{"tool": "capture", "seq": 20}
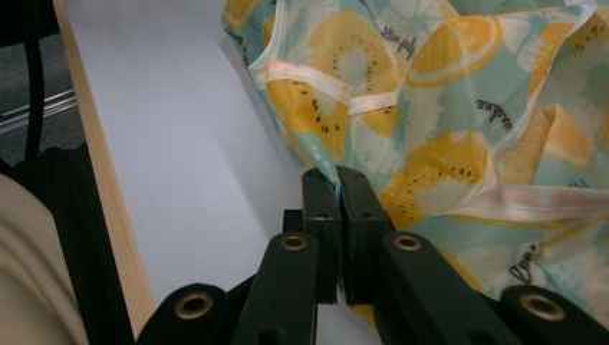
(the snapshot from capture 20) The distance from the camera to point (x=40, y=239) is 23.8 centimetres.
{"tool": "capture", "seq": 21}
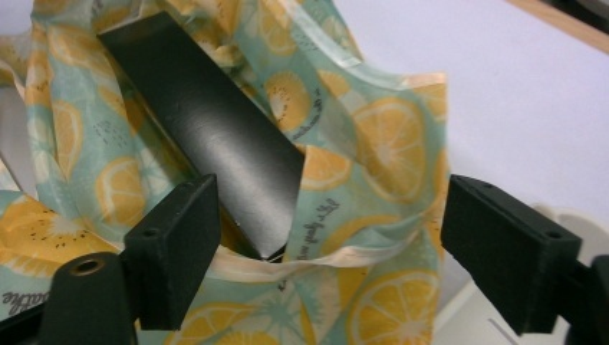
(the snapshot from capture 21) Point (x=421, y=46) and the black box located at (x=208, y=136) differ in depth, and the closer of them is the black box located at (x=208, y=136).
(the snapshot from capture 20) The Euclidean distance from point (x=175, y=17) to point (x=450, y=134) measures 23.7 centimetres.
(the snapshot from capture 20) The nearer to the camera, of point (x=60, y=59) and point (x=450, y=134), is point (x=450, y=134).
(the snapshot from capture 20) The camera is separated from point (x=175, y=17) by 25.2 centimetres.
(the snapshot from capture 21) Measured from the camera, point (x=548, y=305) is 6.6 centimetres away.
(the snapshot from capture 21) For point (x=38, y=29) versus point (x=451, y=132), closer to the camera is point (x=38, y=29).
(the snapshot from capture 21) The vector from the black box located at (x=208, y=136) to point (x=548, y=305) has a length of 14.6 centimetres.
